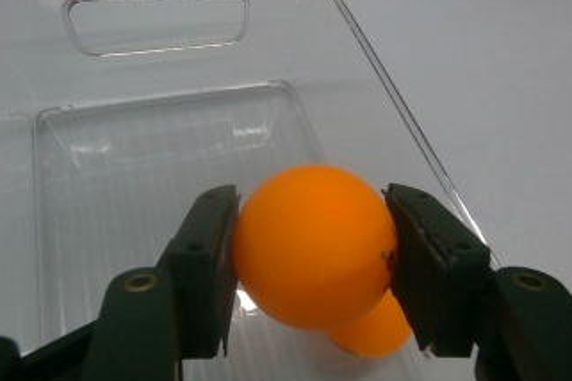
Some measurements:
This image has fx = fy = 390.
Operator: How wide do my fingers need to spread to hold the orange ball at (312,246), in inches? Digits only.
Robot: 1.4
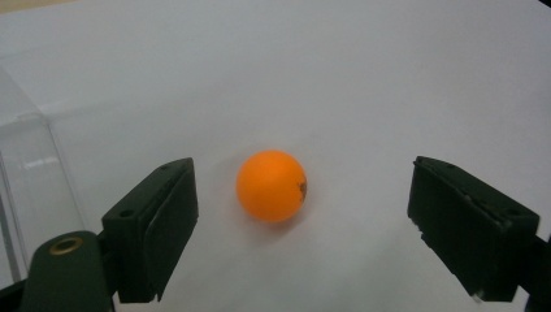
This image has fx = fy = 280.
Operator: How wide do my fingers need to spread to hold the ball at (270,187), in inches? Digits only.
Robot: 1.5
